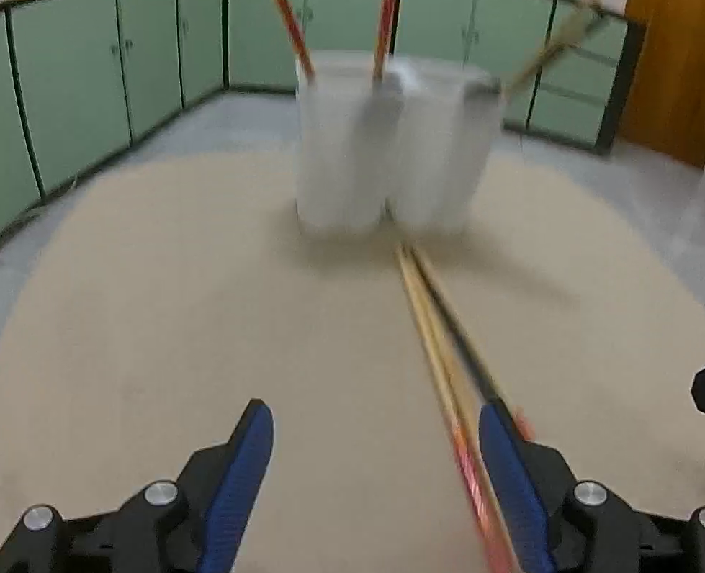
- In three-dimensional space, how far apart are the spot at x=659, y=37 and the spot at x=460, y=177?
- 268.9 cm.
- Depth estimate for the spot at x=317, y=222, please.
- 33.0 cm.
- Depth of the spot at x=659, y=37 from the viewer?
- 183.3 cm.
- Work out how far the spot at x=577, y=517 is from the camera's viewpoint.
- 6.5 cm.
- Give me the depth of the spot at x=85, y=68.
- 123.6 cm.
- Work out how far the spot at x=92, y=196 is from the camera's viewpoint.
- 36.7 cm.
